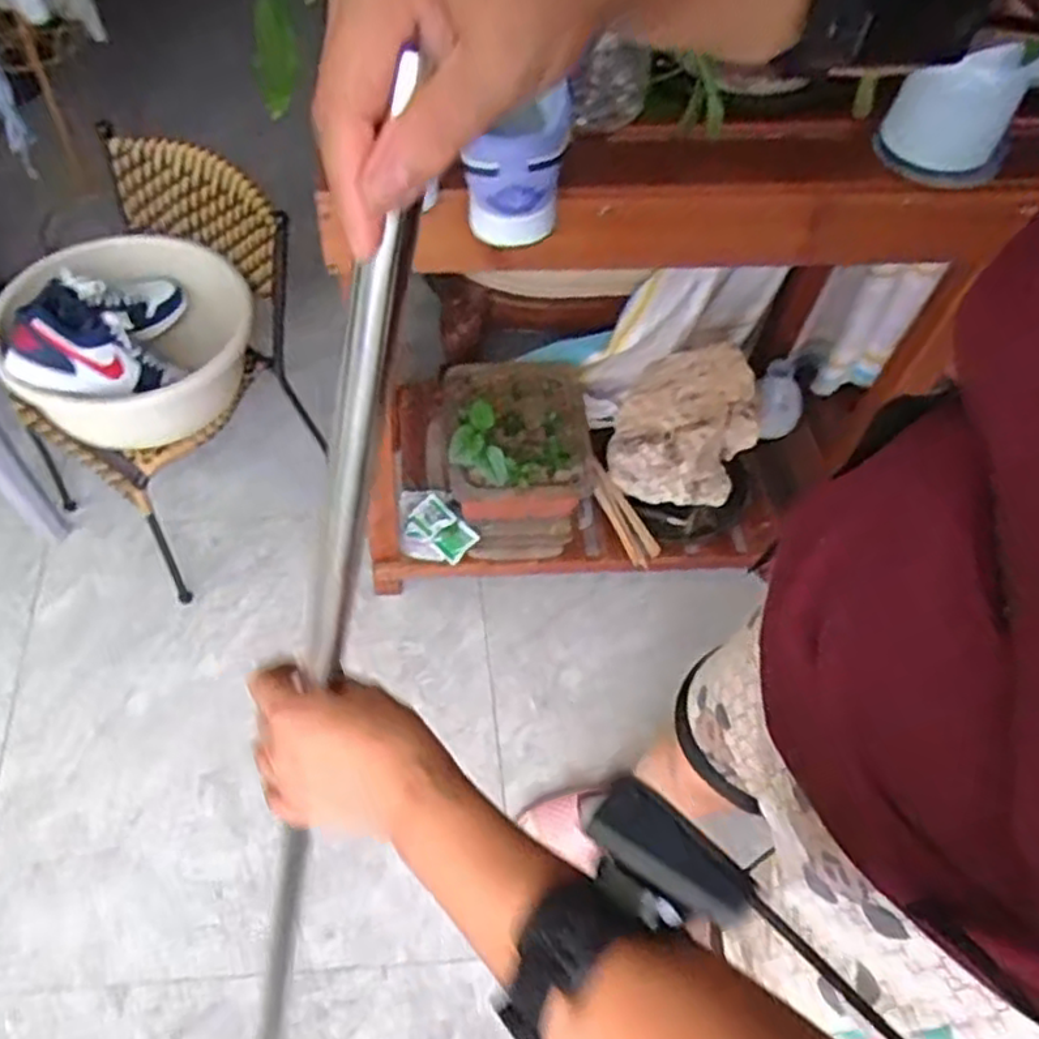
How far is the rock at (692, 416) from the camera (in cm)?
132.7
